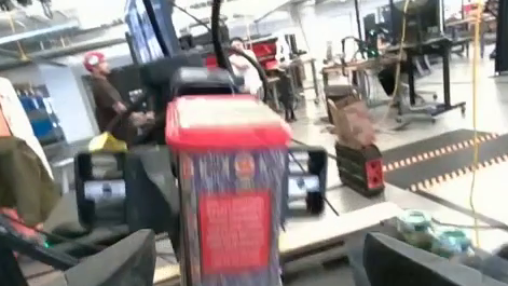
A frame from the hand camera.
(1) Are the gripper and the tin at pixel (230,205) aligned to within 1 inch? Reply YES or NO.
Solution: YES
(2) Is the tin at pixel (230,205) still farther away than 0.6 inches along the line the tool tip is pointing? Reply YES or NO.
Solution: YES
